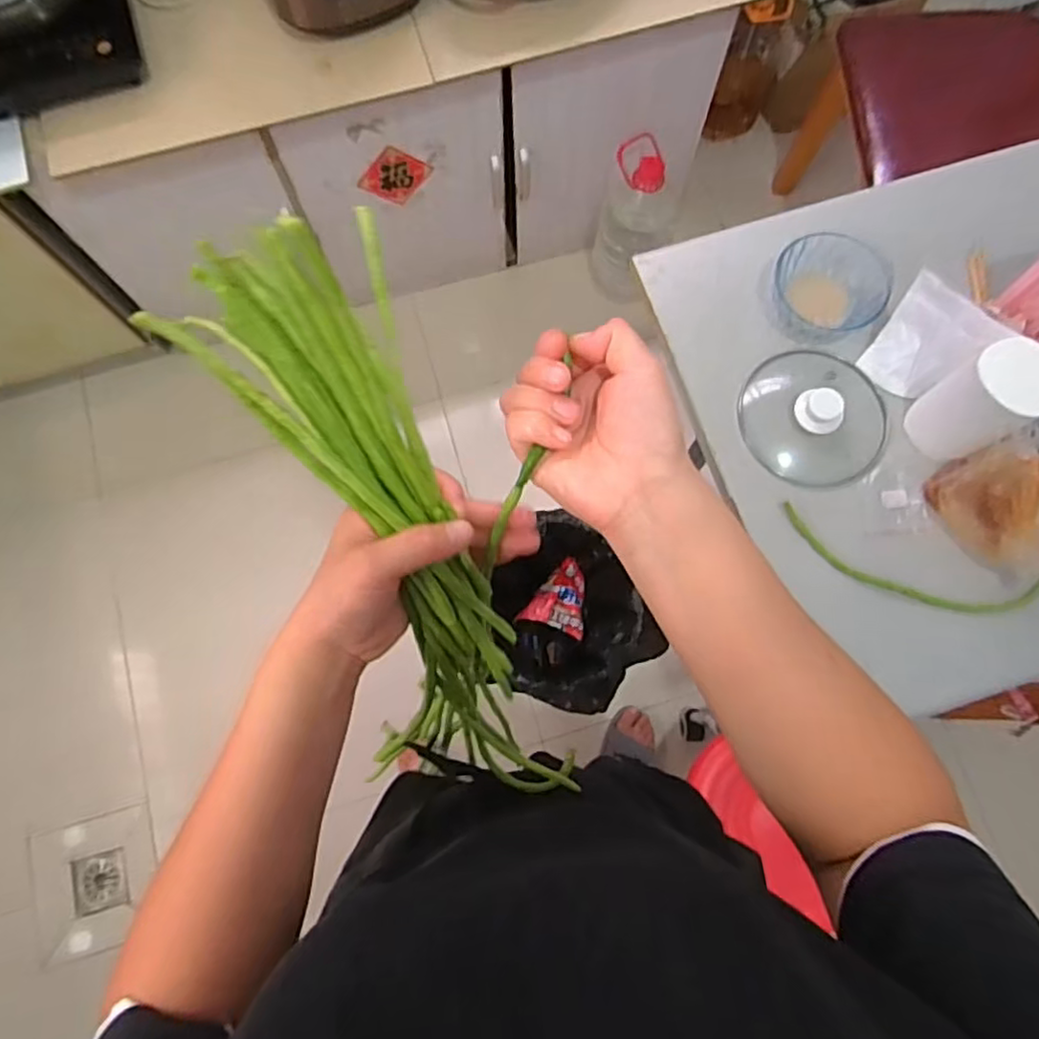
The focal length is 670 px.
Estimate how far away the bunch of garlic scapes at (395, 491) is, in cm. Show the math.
Edges: (256, 232), (541, 793)
Real size ≈ 37.5 cm
Size in pixels = √((541 - 256)² + (793 - 232)²) = 629 px
Depth = focal length · real size / size in pixels = 670 · 37.5 / 629 = 39.9 cm
